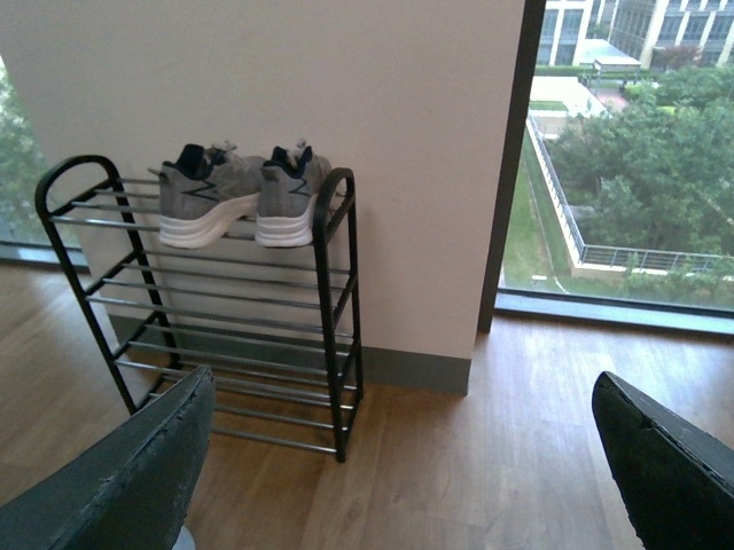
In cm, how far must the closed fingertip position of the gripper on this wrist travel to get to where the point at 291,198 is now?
48.6

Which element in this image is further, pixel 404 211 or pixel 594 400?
pixel 404 211

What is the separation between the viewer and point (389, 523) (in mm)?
766

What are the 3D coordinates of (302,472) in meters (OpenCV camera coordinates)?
(-0.119, 0.352, 0.834)

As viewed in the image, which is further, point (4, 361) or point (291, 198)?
point (4, 361)

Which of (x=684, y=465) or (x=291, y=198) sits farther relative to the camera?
(x=291, y=198)

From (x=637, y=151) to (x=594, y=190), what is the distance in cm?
12.2

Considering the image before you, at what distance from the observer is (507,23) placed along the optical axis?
1.810 feet

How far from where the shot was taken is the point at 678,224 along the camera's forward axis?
43.48 inches

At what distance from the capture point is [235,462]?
0.850 meters

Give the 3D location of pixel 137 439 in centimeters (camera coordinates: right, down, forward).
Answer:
(-3.8, 2.6, 7.4)

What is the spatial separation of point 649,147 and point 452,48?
68.7 centimetres

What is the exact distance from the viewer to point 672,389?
1013 millimetres

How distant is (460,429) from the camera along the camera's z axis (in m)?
0.911

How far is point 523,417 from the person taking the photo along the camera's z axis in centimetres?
93.4

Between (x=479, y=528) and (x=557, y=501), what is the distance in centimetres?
15.5

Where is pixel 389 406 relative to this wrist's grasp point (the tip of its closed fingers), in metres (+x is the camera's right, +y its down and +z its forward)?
(0.038, 0.240, 0.853)

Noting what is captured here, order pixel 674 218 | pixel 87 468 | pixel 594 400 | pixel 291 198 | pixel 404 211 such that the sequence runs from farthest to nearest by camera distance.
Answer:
pixel 674 218 → pixel 404 211 → pixel 291 198 → pixel 594 400 → pixel 87 468

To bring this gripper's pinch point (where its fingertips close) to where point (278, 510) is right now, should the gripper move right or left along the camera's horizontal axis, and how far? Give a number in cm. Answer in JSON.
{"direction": "left", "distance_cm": 16.0}

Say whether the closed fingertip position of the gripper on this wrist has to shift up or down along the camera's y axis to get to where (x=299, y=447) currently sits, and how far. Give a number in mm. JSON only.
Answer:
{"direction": "down", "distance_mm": 296}

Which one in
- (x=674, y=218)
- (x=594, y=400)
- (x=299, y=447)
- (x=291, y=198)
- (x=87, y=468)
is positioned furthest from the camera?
(x=674, y=218)

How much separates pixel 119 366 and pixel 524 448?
908 mm

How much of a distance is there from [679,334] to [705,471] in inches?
52.64

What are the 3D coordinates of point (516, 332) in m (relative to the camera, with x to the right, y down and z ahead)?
(0.380, 0.133, 1.161)

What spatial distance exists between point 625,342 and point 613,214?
0.321 m

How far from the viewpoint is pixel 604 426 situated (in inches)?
3.78

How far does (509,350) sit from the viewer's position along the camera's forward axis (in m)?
1.105
